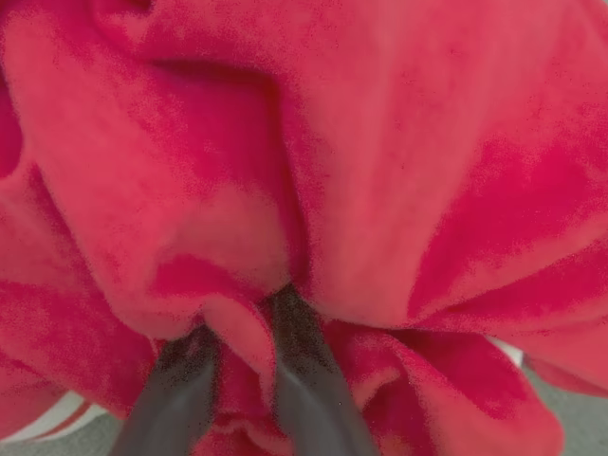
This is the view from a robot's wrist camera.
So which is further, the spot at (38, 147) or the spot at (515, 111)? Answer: spot at (515, 111)
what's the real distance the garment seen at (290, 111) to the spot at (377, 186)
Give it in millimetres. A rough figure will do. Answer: 18
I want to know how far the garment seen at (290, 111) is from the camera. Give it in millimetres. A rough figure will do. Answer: 63
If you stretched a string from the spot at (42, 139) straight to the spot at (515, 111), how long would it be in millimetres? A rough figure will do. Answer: 75
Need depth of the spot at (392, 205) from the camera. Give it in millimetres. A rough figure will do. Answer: 74
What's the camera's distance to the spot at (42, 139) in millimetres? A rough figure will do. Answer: 59
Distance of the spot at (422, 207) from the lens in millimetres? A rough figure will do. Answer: 77
